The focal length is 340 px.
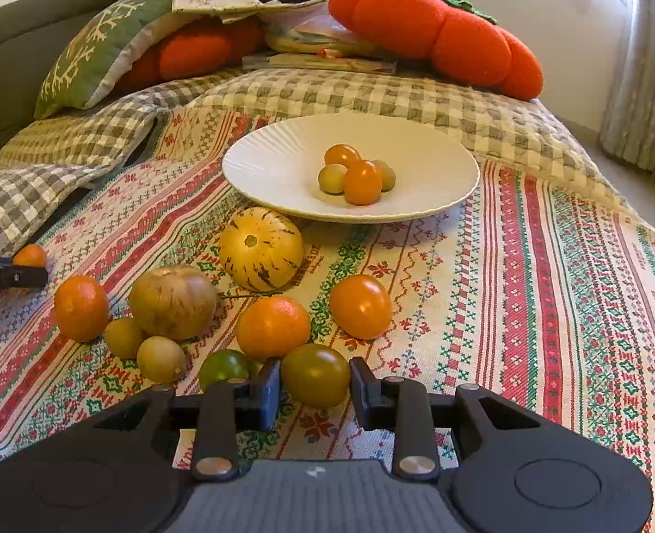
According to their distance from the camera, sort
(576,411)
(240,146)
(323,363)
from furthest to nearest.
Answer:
(240,146), (576,411), (323,363)

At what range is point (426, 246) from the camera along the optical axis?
0.244m

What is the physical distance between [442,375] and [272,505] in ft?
0.469

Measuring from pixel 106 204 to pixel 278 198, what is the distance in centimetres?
22.1

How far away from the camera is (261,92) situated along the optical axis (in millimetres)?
380

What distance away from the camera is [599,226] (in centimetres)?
27.6

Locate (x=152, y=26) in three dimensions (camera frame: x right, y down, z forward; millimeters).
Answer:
(-278, -398, 404)

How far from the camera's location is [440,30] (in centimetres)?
35.9

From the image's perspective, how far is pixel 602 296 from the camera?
0.697 feet

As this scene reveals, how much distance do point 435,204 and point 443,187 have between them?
4.1 cm

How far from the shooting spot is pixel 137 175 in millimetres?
356

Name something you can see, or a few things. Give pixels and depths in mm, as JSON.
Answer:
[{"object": "striped yellow melon", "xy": [261, 248], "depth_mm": 195}, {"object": "brown apple", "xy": [173, 300], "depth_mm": 165}, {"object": "white ribbed plate", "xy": [281, 170], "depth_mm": 298}, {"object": "green-brown tomato", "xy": [316, 374], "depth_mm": 125}]

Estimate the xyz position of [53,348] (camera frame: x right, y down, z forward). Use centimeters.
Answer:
(-18.9, 5.4, 17.7)

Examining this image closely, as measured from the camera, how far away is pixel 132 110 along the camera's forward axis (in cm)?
36.9

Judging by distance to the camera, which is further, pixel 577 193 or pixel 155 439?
pixel 577 193

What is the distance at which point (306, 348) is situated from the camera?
0.436ft

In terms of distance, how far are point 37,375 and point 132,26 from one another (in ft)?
1.694
